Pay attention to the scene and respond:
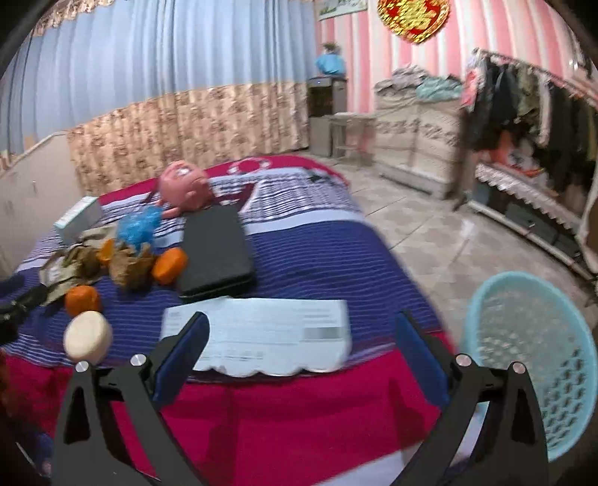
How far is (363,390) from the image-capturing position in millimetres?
123

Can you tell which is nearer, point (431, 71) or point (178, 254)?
point (178, 254)

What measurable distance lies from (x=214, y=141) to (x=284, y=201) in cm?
238.0

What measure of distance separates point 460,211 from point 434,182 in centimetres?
31.3

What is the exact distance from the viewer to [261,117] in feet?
7.871

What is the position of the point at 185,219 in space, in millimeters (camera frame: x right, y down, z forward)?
(-157, -36, 288)

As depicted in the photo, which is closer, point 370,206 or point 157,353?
point 157,353

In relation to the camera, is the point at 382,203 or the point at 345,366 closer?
the point at 345,366

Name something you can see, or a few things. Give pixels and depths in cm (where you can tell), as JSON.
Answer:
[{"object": "white receipt", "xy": [261, 336], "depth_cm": 14.1}, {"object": "light blue perforated basket", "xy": [535, 359]}]

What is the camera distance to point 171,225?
11.78 inches

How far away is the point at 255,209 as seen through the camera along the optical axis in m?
0.333

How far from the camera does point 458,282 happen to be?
0.870 metres

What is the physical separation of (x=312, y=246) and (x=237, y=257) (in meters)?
0.080

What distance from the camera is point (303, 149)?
9.612 ft

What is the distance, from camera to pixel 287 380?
13.1 centimetres

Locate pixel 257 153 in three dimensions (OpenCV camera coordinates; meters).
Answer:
(-0.514, -1.118, 2.618)

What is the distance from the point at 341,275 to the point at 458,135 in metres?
1.799

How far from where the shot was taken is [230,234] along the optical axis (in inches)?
9.86
